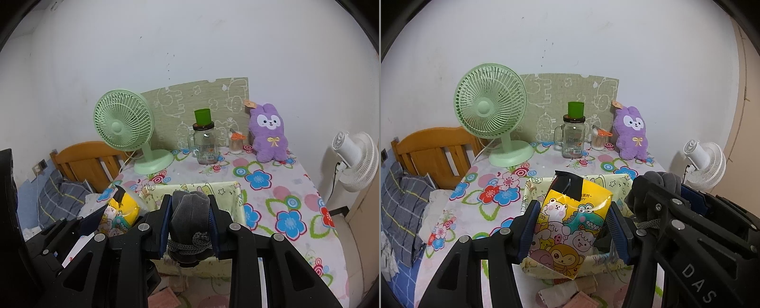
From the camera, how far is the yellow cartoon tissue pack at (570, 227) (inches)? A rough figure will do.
4
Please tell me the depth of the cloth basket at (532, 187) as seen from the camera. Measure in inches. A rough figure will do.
10
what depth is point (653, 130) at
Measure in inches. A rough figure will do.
24
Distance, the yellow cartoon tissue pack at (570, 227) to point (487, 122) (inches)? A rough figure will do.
14
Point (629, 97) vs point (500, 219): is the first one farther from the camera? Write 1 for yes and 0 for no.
1
